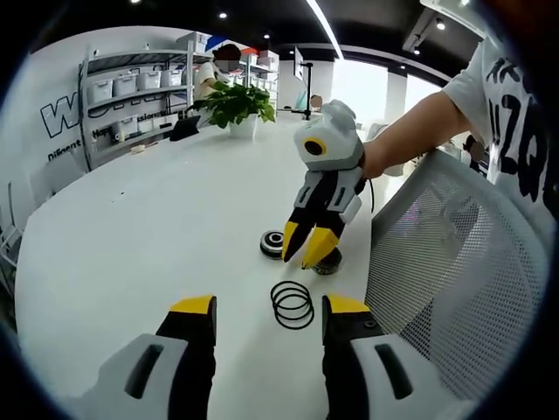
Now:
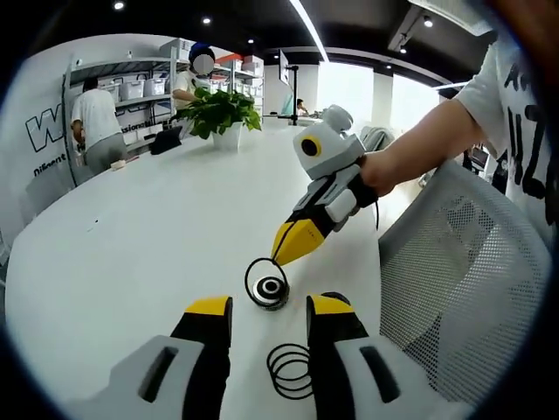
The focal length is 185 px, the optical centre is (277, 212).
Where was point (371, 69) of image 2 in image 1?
[386, 68]
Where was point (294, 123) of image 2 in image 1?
[307, 118]
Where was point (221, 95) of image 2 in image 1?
[239, 89]
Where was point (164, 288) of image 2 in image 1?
[187, 243]
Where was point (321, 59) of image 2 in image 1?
[336, 57]
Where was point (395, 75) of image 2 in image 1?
[409, 76]
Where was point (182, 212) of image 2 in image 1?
[203, 188]
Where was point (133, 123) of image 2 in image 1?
[148, 112]
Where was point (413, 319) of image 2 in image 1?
[397, 280]
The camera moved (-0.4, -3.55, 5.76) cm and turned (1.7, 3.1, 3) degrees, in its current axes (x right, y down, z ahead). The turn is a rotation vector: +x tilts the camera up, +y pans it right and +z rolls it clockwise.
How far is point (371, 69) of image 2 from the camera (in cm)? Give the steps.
Same point in image 1: (386, 68)
Lens distortion: too large to triangulate
Depth by eye ~ 324.2 cm
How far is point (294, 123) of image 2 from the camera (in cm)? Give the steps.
Same point in image 1: (307, 118)
Lens distortion: too large to triangulate
Depth by eye ~ 189.1 cm
